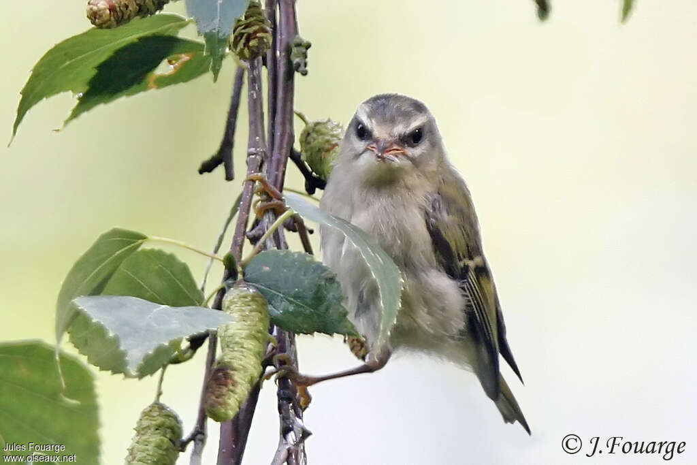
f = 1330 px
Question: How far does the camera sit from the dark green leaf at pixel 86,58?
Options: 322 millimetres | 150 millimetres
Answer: 322 millimetres

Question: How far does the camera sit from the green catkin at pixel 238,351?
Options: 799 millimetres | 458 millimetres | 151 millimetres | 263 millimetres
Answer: 263 millimetres

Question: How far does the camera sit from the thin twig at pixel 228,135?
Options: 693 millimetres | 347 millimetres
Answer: 347 millimetres

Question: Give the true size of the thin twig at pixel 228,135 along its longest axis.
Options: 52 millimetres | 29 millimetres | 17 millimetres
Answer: 29 millimetres

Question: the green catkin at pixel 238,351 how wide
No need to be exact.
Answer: 9 millimetres

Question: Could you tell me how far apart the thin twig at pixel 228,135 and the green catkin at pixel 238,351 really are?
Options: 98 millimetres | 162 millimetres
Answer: 98 millimetres

